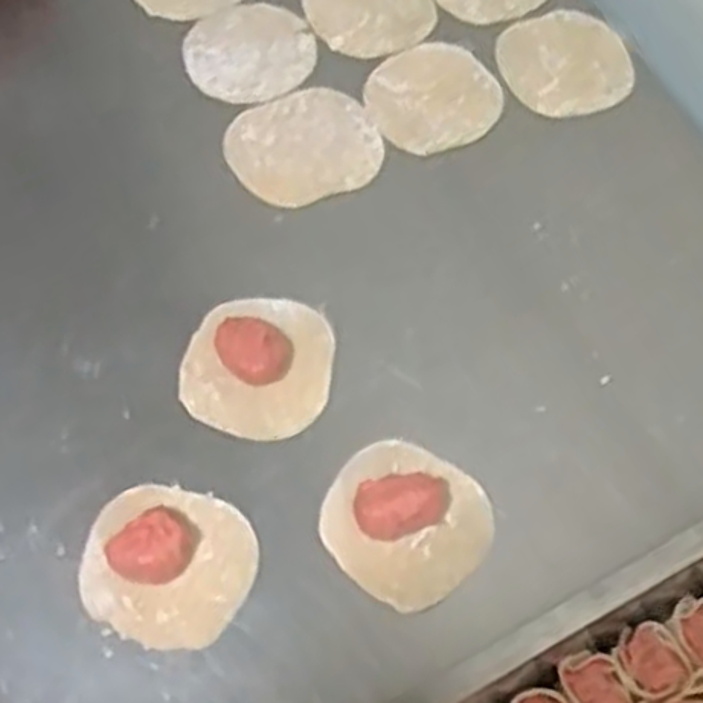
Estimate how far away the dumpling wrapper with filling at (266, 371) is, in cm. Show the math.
Edge pixels: (179, 368), (334, 368)
Physical size ≈ 8.1 cm
Size in pixels = 334 − 179 = 155 px
Focal length ≈ 1110 px
Depth = focal length × physical size ÷ size in pixels = 1110 × 8.1 ÷ 155 = 58.0 cm
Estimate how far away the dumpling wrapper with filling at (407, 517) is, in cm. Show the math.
Edge pixels: (344, 465), (468, 579)
Physical size ≈ 8.2 cm
Size in pixels = √((468 − 344)² + (579 − 465)²) = 168 px
Depth = focal length × physical size ÷ size in pixels = 1110 × 8.2 ÷ 168 = 54.2 cm
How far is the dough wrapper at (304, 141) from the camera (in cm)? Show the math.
Edge pixels: (223, 148), (385, 148)
Physical size ≈ 9.5 cm
Size in pixels = 385 − 223 = 162 px
Depth = focal length × physical size ÷ size in pixels = 1110 × 9.5 ÷ 162 = 65.1 cm
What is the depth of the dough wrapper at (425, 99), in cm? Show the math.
Edge pixels: (362, 99), (505, 99)
Physical size ≈ 8.5 cm
Size in pixels = 505 − 362 = 143 px
Depth = focal length × physical size ÷ size in pixels = 1110 × 8.5 ÷ 143 = 66.0 cm
